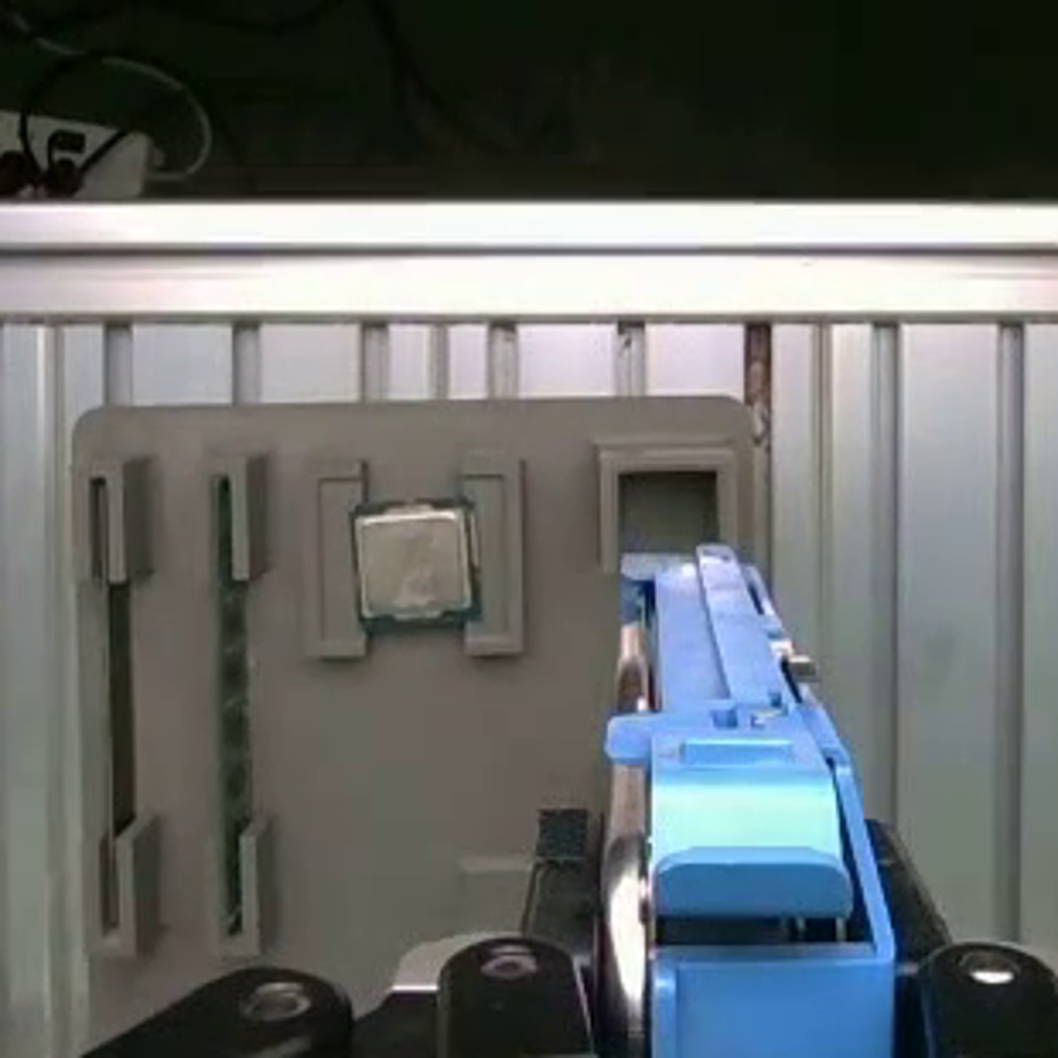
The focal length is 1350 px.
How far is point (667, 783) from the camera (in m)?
0.13
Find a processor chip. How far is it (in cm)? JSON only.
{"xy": [414, 551], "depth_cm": 40.2}
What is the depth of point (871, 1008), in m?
0.11
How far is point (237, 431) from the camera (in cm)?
41.1
